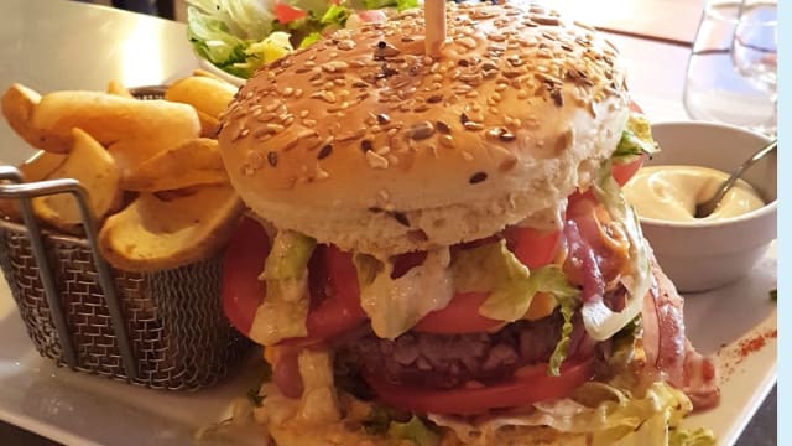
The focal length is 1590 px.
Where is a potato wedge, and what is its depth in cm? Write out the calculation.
Position in the image: (114, 117)
Edge pixels: (34, 112), (199, 123)
Size in the image = sqrt((199 - 34)^2 + (123 - 112)^2) = 165 px
Actual size ≈ 5.6 cm
Depth = focal length * actual size / size in the image = 1590 * 5.6 / 165 = 54.0 cm
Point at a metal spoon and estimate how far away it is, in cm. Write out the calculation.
Position in the image: (733, 180)
Edge pixels: (696, 217), (777, 139)
Size in the image = sqrt((777 - 696)^2 + (217 - 139)^2) = 112 px
Actual size ≈ 4.3 cm
Depth = focal length * actual size / size in the image = 1590 * 4.3 / 112 = 61.0 cm
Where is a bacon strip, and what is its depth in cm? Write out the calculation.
Position in the image: (676, 345)
Edge pixels: (652, 257), (703, 408)
Size in the image = sqrt((703 - 652)^2 + (408 - 257)^2) = 159 px
Actual size ≈ 5.3 cm
Depth = focal length * actual size / size in the image = 1590 * 5.3 / 159 = 53.0 cm
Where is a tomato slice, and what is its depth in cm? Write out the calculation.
Position in the image: (485, 395)
Edge pixels: (381, 400), (592, 376)
Size in the image = sqrt((592 - 381)^2 + (400 - 376)^2) = 212 px
Actual size ≈ 6.5 cm
Depth = focal length * actual size / size in the image = 1590 * 6.5 / 212 = 48.8 cm
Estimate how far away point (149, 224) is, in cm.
52.8
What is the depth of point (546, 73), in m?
0.480
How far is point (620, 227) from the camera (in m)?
0.507
